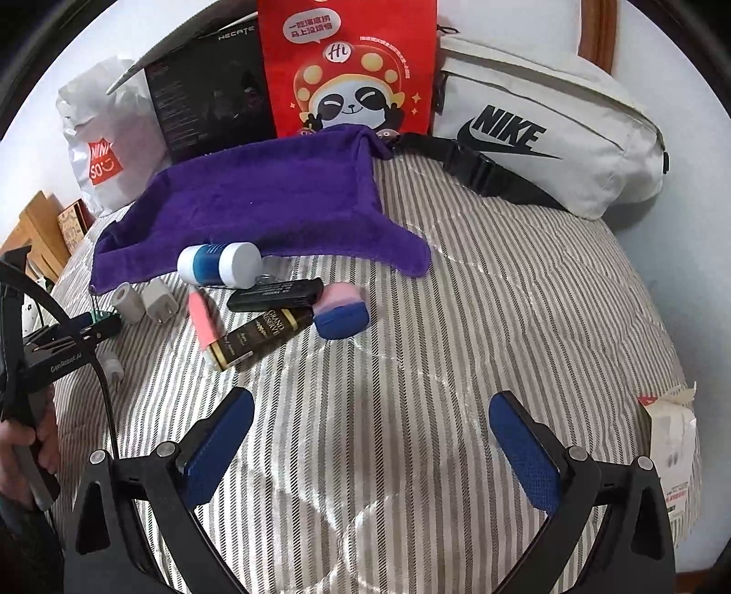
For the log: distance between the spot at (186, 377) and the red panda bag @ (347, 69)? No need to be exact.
39 cm

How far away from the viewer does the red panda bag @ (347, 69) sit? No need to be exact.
27 cm

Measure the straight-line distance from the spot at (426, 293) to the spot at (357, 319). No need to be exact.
6 cm

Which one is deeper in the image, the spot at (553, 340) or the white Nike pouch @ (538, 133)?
The white Nike pouch @ (538, 133)

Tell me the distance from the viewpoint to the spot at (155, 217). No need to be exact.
29 cm

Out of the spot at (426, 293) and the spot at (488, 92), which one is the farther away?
The spot at (488, 92)

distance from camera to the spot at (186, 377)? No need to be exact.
17 cm

